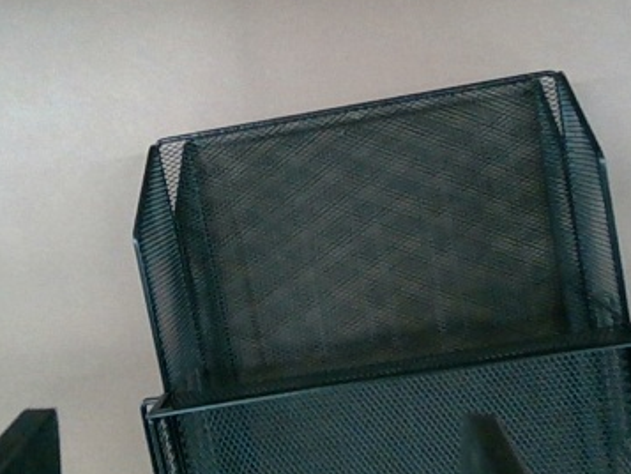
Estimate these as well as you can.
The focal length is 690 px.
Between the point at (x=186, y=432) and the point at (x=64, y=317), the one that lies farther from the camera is the point at (x=64, y=317).
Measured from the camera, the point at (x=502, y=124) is 0.454 m away.
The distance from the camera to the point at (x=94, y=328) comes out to 0.502 m.
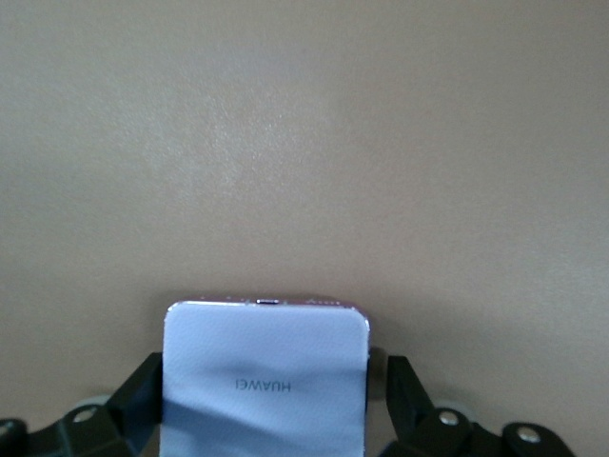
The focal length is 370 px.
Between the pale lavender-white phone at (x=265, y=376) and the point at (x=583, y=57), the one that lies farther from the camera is the point at (x=583, y=57).
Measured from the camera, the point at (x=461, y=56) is 0.154 m away.
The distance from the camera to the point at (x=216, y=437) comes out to 0.129 m.
